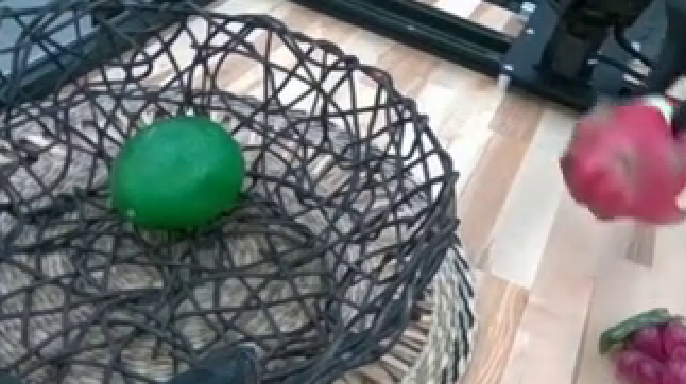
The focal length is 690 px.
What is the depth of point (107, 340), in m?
0.368
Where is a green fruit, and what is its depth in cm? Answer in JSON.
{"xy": [179, 168], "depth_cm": 40.9}
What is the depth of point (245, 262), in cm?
44.0
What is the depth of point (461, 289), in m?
0.478
